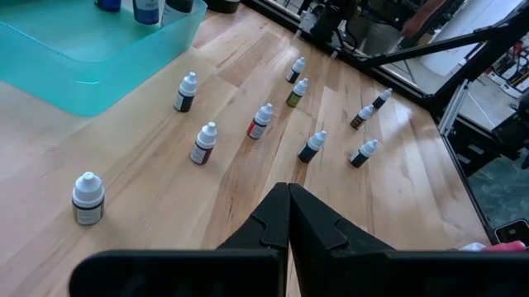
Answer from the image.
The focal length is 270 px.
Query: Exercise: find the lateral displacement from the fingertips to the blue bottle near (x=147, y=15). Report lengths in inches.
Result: 7.1 in left
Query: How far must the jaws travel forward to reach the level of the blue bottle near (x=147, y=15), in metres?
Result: 0.319 m
